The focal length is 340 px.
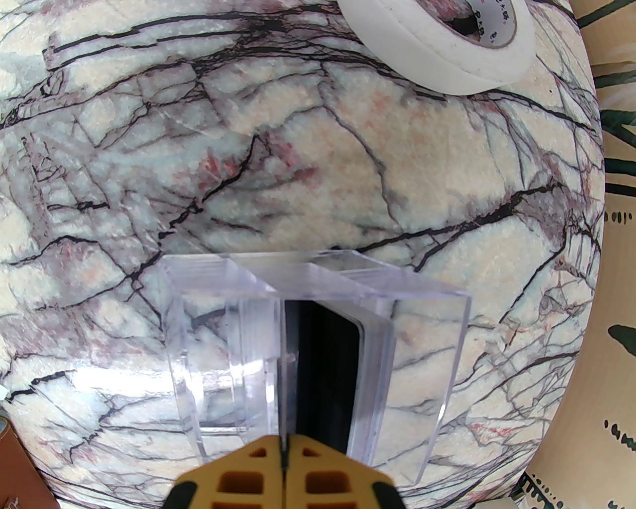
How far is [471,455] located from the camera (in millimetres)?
215

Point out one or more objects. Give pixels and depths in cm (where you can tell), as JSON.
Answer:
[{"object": "clear box", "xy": [427, 348]}, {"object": "credit cards", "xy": [326, 368]}, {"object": "table", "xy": [248, 149], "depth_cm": 14.3}]

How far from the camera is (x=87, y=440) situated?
0.165 meters

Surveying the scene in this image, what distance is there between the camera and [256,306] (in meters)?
0.131

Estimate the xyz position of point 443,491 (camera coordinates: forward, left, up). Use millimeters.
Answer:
(224, -148, -222)

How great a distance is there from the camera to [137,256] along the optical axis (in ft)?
0.480

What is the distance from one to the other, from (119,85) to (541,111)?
0.260m

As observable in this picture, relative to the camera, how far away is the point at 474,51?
0.110 m

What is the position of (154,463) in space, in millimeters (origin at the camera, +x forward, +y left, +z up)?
(174, 87, -136)

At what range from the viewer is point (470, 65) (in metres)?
0.112

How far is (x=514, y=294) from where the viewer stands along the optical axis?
18.2 cm

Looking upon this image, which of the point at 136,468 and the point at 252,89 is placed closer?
the point at 252,89

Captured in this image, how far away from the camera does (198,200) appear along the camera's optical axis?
0.476ft

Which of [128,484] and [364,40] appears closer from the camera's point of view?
[364,40]

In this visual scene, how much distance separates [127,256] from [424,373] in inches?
7.05

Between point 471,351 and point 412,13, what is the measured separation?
0.643 feet

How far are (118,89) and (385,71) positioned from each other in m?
0.132
